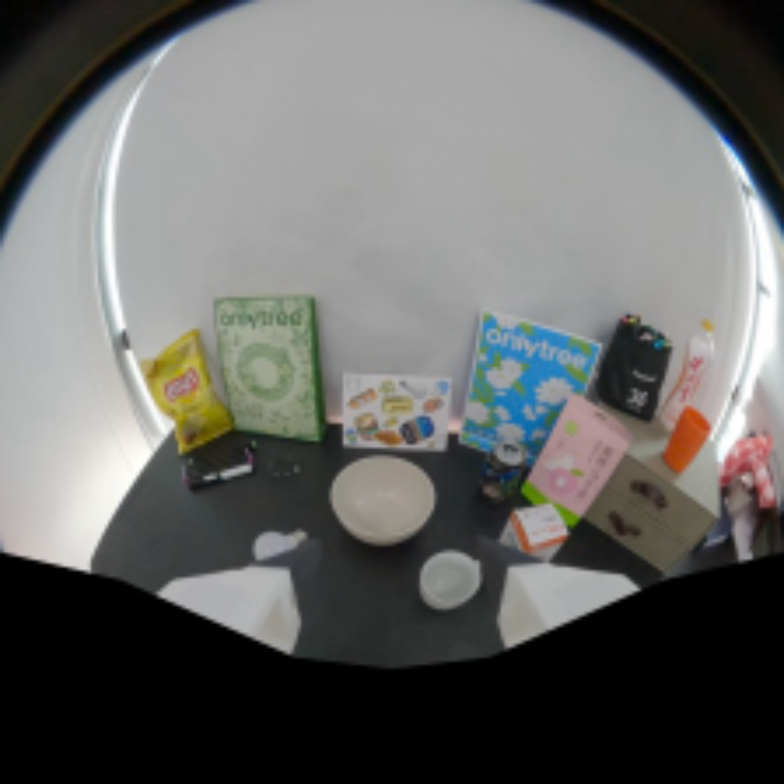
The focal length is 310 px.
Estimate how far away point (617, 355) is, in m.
0.432
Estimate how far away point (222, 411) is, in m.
0.577
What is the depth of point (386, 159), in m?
0.349
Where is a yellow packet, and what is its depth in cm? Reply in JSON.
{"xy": [187, 390], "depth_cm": 51.5}
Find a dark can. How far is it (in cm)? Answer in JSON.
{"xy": [509, 470], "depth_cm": 44.1}
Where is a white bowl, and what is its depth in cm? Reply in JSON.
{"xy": [383, 498], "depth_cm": 48.4}
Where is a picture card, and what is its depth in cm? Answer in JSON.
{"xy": [397, 411], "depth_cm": 58.9}
